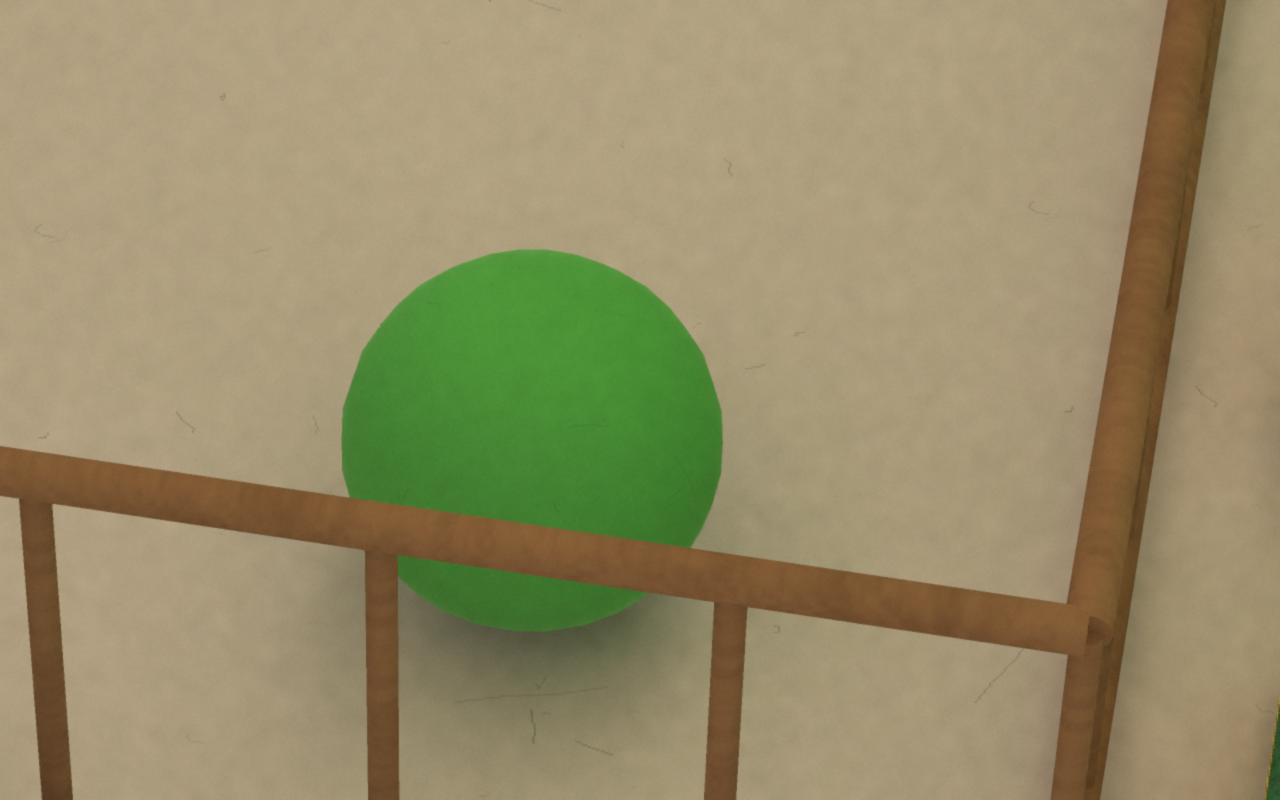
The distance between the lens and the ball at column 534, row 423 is 33.9 inches.
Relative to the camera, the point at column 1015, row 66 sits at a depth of 38.9 inches.
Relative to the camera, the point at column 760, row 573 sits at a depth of 30.6 inches.
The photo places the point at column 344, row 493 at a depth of 36.2 inches.
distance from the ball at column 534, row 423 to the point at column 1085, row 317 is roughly 4.9 inches
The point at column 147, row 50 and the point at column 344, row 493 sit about 4.1 inches from each other.
